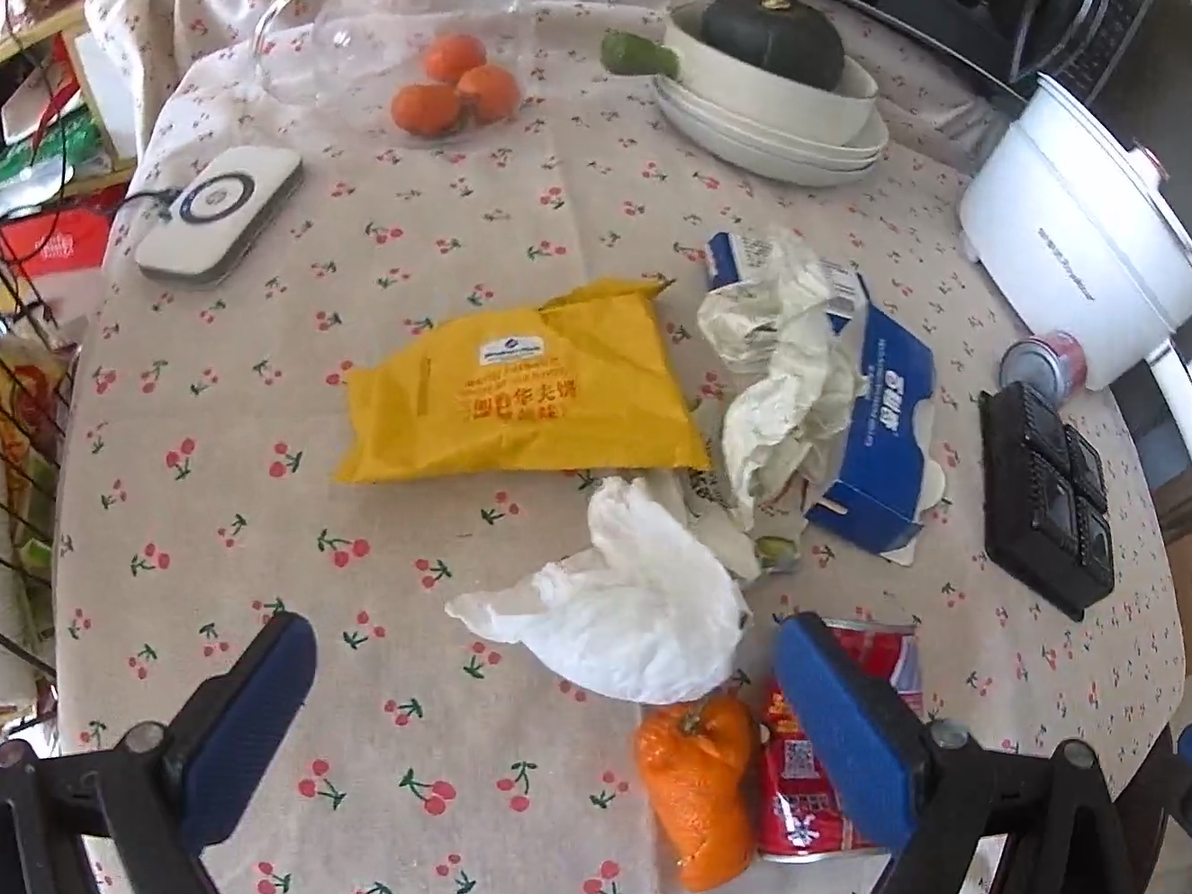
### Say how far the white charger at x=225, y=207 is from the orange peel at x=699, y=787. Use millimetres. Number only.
309

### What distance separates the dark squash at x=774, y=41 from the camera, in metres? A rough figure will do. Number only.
0.24

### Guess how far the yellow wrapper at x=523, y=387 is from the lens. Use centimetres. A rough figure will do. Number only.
18

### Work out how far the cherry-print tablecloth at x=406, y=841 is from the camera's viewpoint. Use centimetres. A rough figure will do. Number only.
14

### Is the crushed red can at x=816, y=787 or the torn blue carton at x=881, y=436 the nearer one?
crushed red can

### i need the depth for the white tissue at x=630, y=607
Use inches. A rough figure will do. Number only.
5

